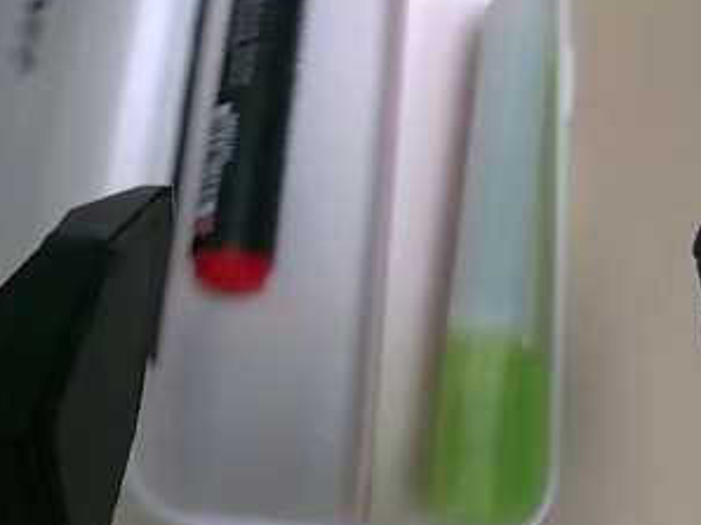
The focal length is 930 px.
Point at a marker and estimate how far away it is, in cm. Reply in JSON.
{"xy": [234, 215], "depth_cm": 19.6}
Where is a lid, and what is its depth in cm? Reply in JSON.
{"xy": [19, 97], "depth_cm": 15.1}
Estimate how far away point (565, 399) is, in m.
0.194
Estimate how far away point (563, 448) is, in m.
0.191
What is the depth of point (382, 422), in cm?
19.5
